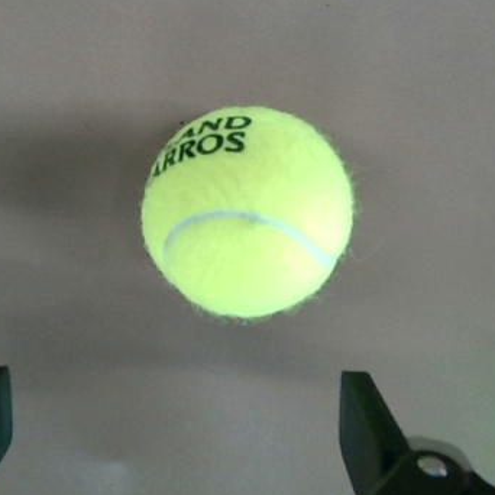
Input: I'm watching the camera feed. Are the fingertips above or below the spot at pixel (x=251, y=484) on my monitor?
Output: above
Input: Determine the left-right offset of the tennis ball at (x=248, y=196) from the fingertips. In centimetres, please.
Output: right 1.9 cm
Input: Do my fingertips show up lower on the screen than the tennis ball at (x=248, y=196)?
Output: yes
